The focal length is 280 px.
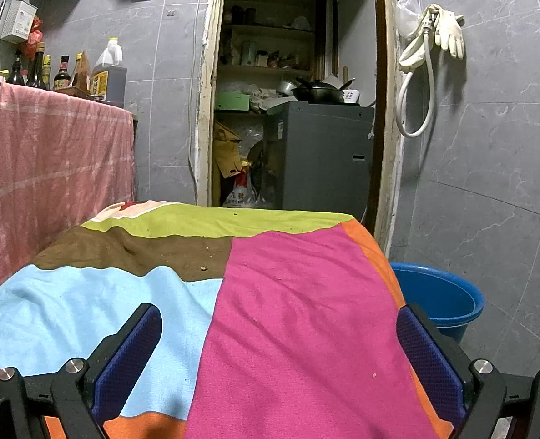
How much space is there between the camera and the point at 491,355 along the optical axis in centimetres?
56.1

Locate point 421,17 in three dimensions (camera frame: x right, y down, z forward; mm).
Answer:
(548, -745, 709)

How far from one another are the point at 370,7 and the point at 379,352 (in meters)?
1.831

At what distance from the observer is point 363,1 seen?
4.283ft

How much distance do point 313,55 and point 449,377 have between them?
2.395 meters

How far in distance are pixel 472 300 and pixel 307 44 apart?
2238 mm

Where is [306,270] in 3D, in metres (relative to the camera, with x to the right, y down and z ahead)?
(0.041, 0.056, 0.304)

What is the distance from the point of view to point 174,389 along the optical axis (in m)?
0.130

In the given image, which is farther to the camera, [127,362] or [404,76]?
[404,76]

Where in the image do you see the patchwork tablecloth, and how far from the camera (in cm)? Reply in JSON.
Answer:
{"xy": [275, 329], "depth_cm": 20.4}

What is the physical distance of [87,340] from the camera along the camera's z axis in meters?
0.163

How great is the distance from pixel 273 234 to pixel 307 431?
302 mm

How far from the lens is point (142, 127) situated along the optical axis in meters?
0.812

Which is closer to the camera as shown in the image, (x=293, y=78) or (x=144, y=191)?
(x=144, y=191)

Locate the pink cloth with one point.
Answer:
(2, 156)

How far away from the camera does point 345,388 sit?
0.153m

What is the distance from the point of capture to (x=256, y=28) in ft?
6.128

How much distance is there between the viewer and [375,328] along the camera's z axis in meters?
0.217

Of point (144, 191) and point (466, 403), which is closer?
point (466, 403)

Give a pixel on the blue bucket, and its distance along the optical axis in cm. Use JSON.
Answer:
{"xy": [438, 299], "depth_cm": 49.3}
